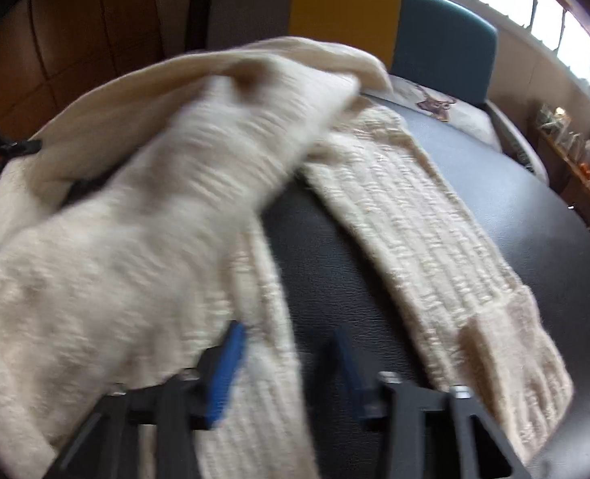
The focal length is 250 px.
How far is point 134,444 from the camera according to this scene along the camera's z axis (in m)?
0.038

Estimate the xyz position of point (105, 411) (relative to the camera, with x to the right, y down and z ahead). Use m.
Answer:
(-0.055, 0.048, 0.043)

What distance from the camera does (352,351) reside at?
0.083 metres

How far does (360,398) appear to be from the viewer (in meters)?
0.059

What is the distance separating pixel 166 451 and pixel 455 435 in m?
0.069

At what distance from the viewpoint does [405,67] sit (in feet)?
2.201

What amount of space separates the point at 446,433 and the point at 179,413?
0.234ft

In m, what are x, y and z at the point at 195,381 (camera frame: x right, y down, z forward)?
(-0.030, 0.042, 0.061)

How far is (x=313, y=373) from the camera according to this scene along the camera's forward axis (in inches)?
3.86

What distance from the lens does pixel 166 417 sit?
0.044m

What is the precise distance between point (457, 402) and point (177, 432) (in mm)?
75

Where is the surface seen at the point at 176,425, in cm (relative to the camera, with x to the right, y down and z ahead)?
(-2.8, 4.4, 4.2)

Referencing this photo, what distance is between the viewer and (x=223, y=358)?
0.248ft

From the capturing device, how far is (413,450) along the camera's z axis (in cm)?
3.6

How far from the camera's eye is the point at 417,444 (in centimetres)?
3.7
